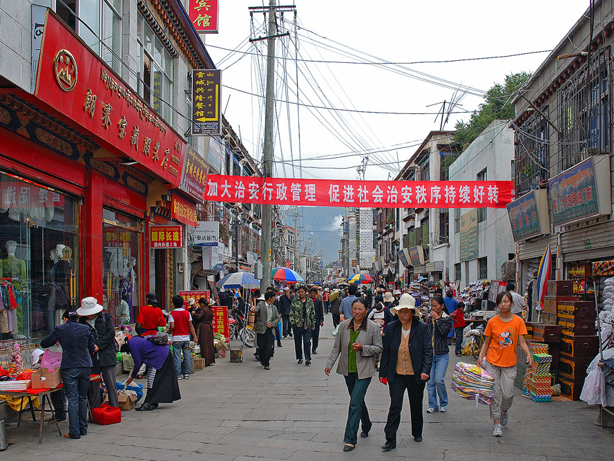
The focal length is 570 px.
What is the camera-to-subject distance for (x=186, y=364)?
11659mm

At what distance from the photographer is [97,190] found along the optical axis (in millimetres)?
12083

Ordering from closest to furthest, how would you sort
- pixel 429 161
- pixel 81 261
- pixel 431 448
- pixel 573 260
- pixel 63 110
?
pixel 431 448
pixel 63 110
pixel 81 261
pixel 573 260
pixel 429 161

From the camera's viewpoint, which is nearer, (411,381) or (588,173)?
(411,381)

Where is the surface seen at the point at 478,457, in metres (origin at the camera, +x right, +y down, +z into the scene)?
(1.81, 2.39, 5.96)

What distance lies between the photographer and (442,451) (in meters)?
6.19

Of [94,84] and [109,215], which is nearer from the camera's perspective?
[94,84]

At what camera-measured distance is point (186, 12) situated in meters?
15.9

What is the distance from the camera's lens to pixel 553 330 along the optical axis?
914 cm

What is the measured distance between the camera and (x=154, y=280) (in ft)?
54.7

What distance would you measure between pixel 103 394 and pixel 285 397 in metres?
2.85

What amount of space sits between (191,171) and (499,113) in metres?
17.0

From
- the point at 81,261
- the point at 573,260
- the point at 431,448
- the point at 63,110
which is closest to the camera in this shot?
the point at 431,448

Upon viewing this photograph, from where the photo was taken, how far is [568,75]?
45.9 feet

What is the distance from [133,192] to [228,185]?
155 inches

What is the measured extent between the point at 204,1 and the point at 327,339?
12114 millimetres

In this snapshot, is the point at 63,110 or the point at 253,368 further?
the point at 253,368

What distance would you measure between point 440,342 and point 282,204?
10346 mm

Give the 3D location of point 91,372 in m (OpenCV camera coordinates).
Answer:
(-2.97, 1.96, 7.92)

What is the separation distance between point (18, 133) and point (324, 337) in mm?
14155

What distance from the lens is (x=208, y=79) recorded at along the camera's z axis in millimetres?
16035

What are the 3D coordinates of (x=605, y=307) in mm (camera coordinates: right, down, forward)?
(5303, 1375, 9979)

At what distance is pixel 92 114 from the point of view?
9.39m
